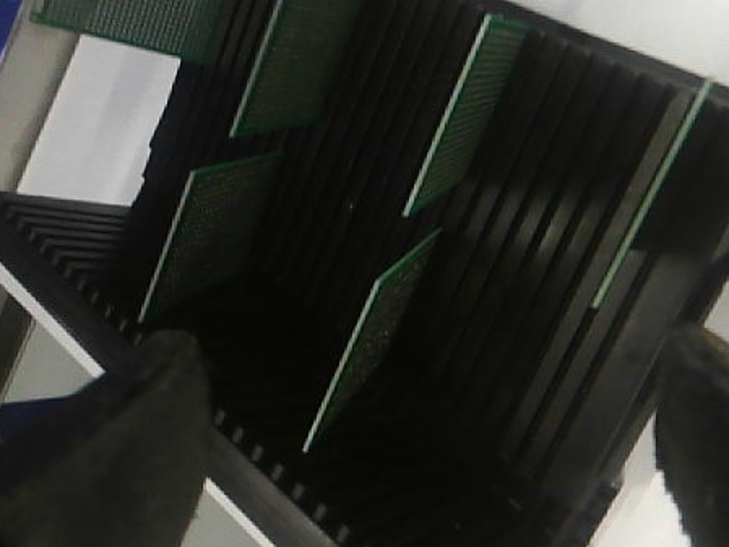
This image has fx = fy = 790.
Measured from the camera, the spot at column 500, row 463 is 11 inches away.
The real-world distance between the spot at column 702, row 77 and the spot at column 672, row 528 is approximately 6 inches.
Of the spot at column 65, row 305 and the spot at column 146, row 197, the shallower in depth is the spot at column 65, row 305.
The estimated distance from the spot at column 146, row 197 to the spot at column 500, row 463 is 8 inches.
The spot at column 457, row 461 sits 12 inches from the camera.
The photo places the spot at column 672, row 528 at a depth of 11 inches.
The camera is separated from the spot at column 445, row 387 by 12 inches.
